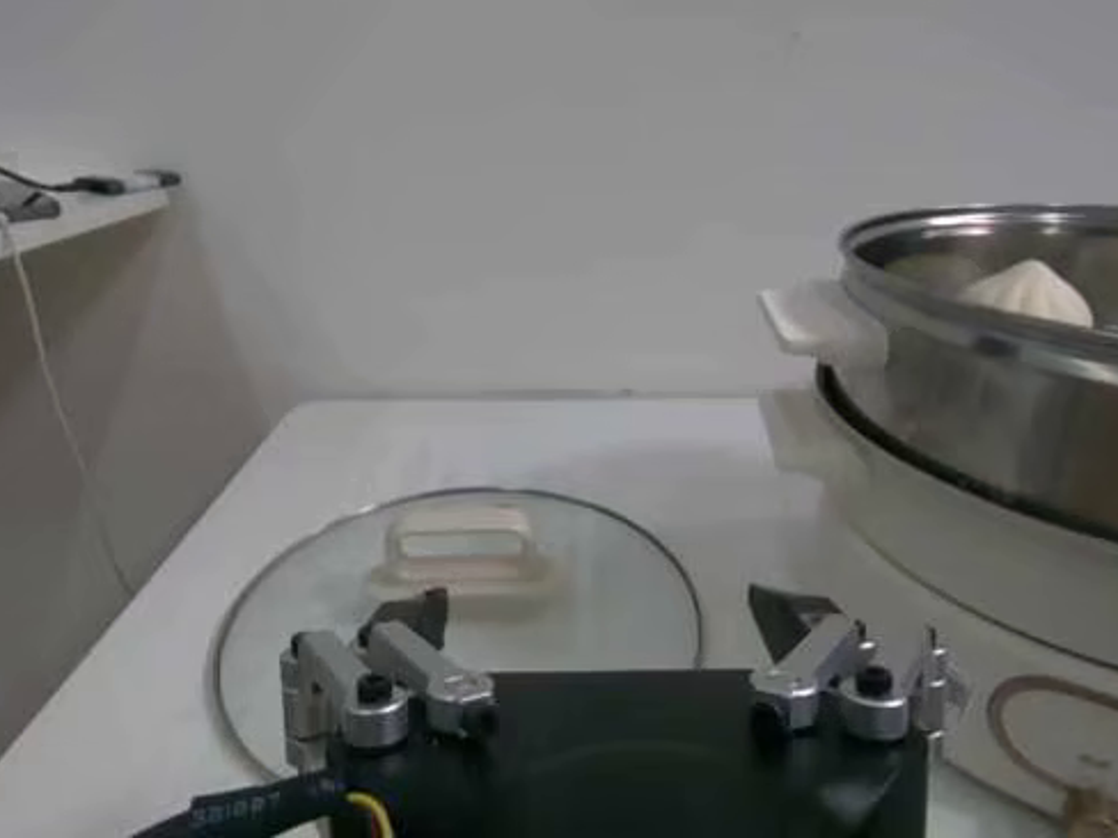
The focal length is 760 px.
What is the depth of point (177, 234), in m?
0.709
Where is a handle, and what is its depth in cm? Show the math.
Location: (825, 330)
Opposite edges: (768, 323), (880, 323)
Size in pixels = 880 − 768 = 112 px
Actual size ≈ 4.8 cm
Distance from the camera = focal length × actual size / size in pixels = 760 × 4.8 / 112 = 32.6 cm
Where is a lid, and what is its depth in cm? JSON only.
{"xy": [571, 598], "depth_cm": 47.0}
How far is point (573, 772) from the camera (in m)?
0.138
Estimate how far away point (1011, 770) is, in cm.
31.6
